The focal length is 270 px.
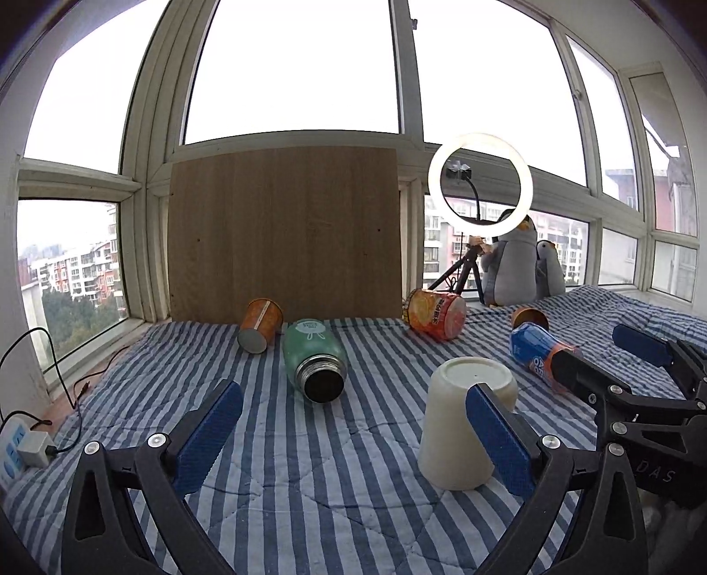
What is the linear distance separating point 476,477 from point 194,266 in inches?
24.55

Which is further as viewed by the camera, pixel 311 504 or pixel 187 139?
pixel 187 139

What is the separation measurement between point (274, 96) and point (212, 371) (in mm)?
657

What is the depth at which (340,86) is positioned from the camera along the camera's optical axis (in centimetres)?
55.1

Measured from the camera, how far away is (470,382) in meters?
0.175

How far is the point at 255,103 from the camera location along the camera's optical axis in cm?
52.9

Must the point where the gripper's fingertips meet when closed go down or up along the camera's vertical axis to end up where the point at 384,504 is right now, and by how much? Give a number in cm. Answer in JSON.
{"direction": "down", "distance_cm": 11.9}

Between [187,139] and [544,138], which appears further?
[544,138]

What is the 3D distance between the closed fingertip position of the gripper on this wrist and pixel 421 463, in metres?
0.133

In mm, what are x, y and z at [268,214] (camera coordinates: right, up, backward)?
(-185, 186, -544)

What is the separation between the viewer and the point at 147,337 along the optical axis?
0.443 meters

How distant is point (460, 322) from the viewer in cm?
47.1

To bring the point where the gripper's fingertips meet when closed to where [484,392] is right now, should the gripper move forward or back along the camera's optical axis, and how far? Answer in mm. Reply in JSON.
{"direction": "back", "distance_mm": 33}

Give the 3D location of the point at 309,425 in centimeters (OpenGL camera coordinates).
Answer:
(-4.7, -12.9, -25.9)

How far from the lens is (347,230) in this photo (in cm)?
57.4

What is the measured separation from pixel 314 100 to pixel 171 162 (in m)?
0.398

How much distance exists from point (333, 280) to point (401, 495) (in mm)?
463

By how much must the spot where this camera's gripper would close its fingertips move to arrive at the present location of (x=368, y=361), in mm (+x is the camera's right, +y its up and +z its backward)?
(21, -54, -266)

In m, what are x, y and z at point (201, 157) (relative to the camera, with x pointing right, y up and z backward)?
(-0.376, 0.354, -0.522)

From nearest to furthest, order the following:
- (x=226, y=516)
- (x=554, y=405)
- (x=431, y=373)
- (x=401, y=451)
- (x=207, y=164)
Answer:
1. (x=226, y=516)
2. (x=401, y=451)
3. (x=554, y=405)
4. (x=431, y=373)
5. (x=207, y=164)

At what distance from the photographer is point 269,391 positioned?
12.52 inches

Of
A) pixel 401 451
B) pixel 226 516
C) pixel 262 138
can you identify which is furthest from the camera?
pixel 262 138

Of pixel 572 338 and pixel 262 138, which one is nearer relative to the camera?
pixel 572 338

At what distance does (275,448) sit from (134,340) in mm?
461

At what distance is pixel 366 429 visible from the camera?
256 mm

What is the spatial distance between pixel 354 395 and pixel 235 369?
182 mm

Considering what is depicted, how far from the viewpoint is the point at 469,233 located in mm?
598
